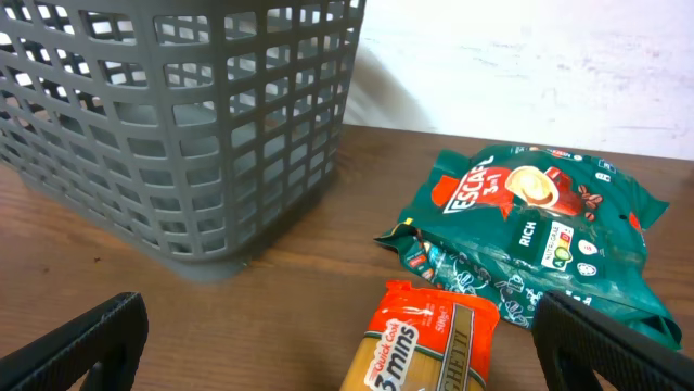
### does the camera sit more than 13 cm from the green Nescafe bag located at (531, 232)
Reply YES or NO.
YES

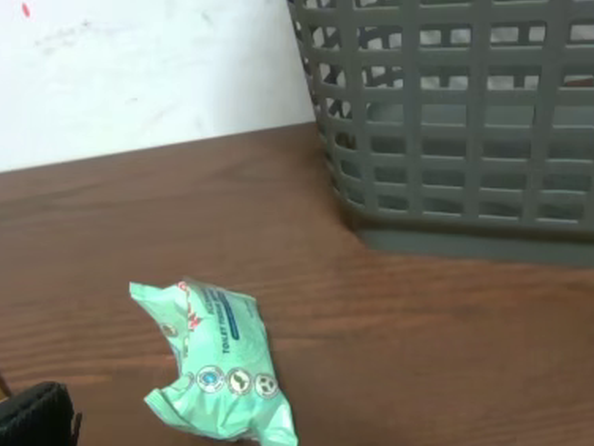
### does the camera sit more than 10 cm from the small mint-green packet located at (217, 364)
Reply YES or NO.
YES

